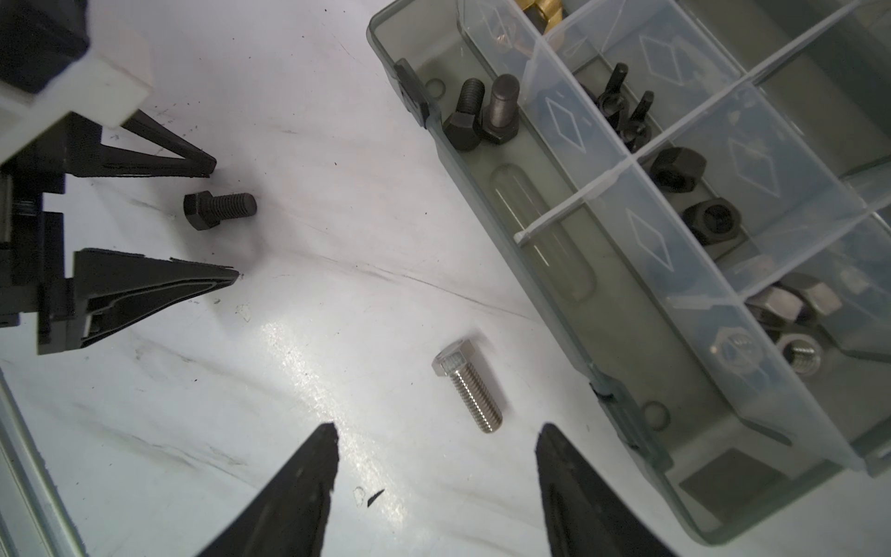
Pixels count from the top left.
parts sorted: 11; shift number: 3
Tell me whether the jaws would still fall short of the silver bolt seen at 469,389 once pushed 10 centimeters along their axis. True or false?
False.

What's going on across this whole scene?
Two bolts, one dark and one silver, lie on a white surface with grey veining. Black gripper fingers reach in from the left around the dark bolt, while another pair of dark fingers shows at the bottom edge. On the right, a translucent compartment box holds bolts, nuts and other small metal parts.

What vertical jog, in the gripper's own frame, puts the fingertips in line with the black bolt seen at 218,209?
Up 2.8 centimeters.

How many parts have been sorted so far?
11 parts

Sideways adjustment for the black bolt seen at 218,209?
Left 15.1 centimeters.

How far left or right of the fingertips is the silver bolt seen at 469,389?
Right 1.8 centimeters.

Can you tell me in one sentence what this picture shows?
A robot's-eye view of a pale, marbled surface with loose bolts on it, a second gripper at the left, and a divided plastic box of hardware at the right.

